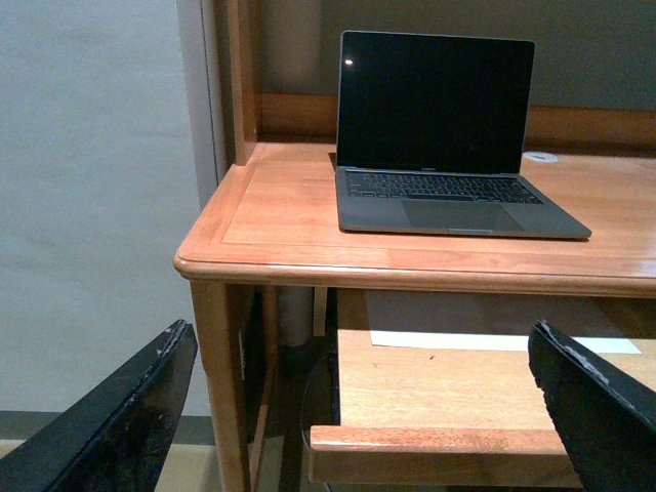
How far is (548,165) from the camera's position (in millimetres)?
683

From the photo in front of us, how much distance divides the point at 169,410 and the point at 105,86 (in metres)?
0.641

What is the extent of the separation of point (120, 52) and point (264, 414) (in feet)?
2.495

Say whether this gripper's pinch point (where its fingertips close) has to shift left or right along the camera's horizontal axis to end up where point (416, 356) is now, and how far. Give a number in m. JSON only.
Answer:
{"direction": "right", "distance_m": 0.071}

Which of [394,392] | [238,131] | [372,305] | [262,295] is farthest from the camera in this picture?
[262,295]

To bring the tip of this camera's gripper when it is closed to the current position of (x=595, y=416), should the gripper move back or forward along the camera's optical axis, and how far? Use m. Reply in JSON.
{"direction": "back", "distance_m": 0.024}

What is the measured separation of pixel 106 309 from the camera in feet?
2.656

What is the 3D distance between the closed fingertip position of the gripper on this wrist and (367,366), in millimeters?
267

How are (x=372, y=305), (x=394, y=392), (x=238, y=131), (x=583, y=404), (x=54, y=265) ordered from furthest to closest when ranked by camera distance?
(x=54, y=265), (x=238, y=131), (x=372, y=305), (x=394, y=392), (x=583, y=404)

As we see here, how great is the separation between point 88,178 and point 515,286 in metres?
0.644

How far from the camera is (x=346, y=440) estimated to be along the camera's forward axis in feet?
0.916

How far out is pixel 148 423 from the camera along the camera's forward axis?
7.8 centimetres

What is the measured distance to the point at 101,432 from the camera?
0.065 metres

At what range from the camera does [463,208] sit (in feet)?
1.632

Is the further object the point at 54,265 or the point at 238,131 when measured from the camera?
the point at 54,265

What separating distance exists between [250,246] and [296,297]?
0.617 m

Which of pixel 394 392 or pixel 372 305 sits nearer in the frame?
pixel 394 392

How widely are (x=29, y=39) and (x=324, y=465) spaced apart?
0.652 meters

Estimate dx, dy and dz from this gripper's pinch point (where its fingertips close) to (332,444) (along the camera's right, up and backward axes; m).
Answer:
(-0.005, -0.109, -0.175)

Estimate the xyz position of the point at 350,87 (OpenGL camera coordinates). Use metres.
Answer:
(0.032, 0.238, -0.591)

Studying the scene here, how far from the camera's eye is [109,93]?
594 millimetres

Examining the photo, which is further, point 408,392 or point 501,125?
point 501,125

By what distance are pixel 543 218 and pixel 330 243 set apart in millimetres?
261

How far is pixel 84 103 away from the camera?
0.597 metres

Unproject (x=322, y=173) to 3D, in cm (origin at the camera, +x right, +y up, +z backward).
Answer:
(-0.8, 11.5, -60.1)

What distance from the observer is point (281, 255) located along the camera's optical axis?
39.8cm

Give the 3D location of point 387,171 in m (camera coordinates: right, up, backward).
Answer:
(0.088, 0.117, -0.596)
